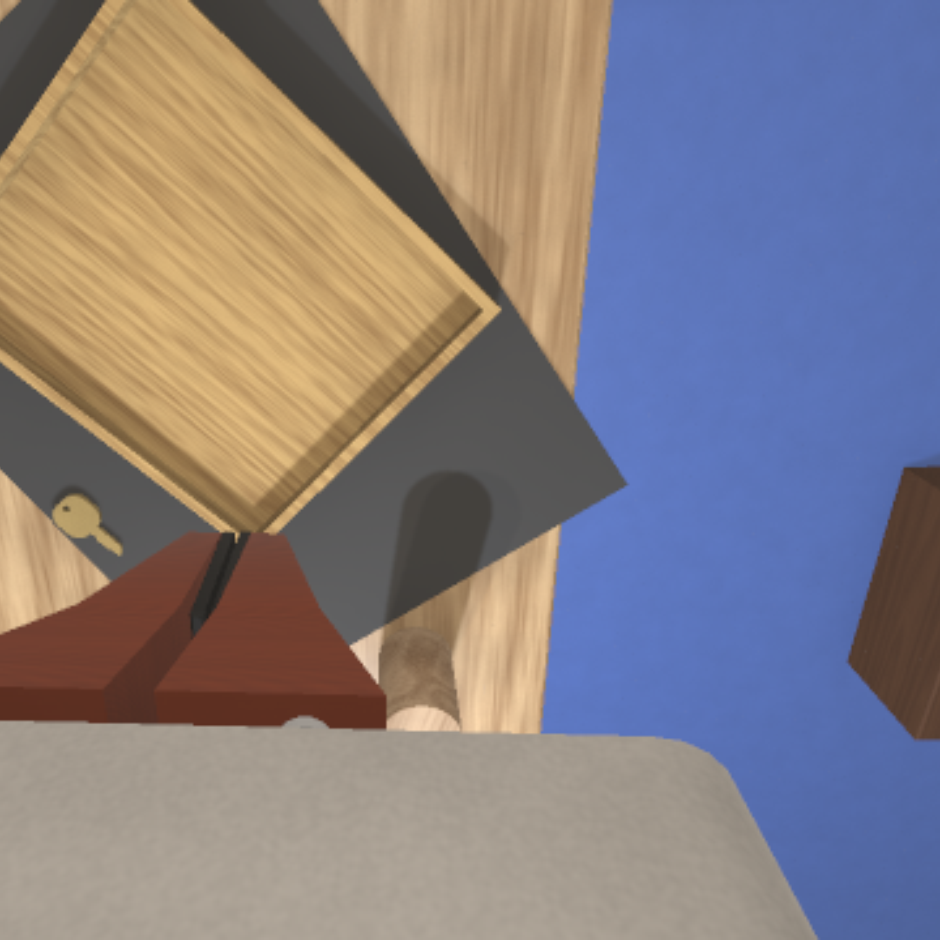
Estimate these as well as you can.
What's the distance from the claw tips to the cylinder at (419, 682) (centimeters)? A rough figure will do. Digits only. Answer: 31
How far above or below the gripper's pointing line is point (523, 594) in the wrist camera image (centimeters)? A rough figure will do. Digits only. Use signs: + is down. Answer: +19
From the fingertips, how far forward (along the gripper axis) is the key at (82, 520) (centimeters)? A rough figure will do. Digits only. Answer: 27
